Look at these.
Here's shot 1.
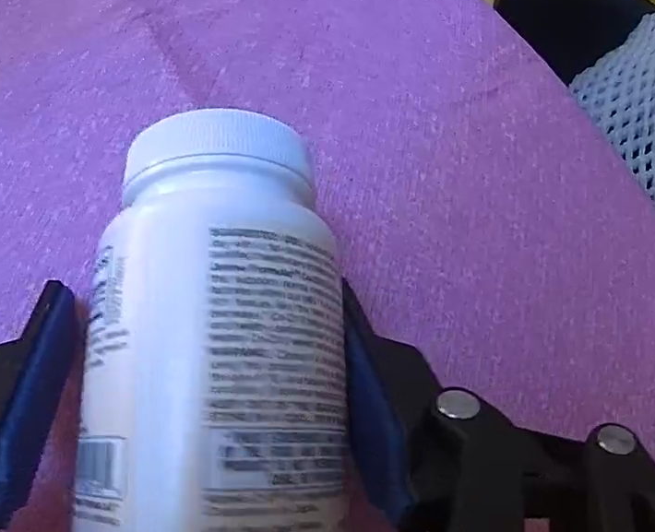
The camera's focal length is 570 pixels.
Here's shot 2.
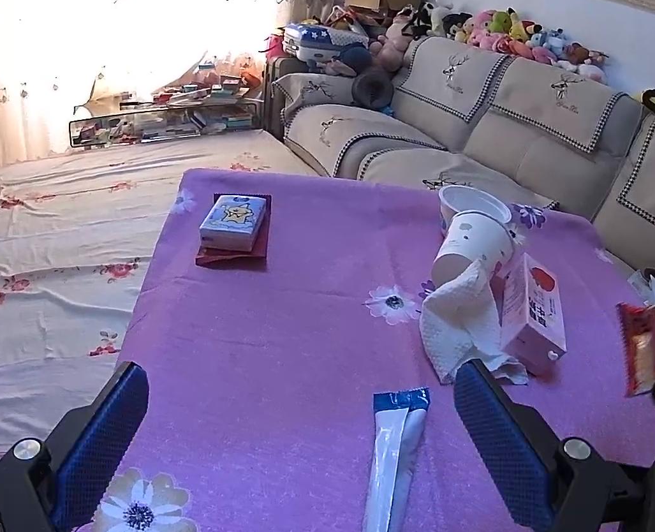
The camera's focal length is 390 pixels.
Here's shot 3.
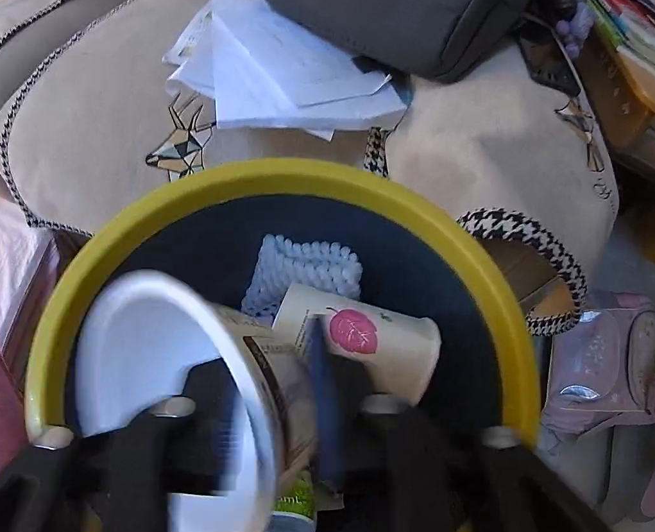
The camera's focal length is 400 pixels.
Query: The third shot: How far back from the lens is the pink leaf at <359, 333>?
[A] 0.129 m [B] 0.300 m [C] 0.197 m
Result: C
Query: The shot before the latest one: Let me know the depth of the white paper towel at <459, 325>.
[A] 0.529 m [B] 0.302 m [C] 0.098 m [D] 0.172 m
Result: B
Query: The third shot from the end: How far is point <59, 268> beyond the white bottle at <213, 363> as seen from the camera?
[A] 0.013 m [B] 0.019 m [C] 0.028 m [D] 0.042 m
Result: D
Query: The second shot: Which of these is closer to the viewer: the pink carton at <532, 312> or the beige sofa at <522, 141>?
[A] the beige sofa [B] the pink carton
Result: B
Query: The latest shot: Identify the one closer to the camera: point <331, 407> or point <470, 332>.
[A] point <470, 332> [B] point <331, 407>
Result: B
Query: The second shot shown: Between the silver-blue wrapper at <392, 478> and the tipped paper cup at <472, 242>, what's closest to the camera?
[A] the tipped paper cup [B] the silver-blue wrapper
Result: B
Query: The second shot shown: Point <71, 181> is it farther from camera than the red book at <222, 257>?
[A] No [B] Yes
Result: B
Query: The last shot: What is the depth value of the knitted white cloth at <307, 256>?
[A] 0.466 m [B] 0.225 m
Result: B
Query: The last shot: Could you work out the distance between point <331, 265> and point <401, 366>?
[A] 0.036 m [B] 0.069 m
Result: B
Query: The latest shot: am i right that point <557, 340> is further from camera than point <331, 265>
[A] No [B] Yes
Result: B
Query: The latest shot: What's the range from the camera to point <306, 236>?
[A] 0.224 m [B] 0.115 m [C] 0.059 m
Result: A
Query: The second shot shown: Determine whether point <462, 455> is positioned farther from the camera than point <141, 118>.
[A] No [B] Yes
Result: A
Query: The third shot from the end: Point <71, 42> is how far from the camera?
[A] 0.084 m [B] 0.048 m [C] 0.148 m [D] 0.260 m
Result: C
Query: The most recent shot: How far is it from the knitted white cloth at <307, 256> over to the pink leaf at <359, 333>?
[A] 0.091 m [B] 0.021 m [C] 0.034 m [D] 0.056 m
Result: D
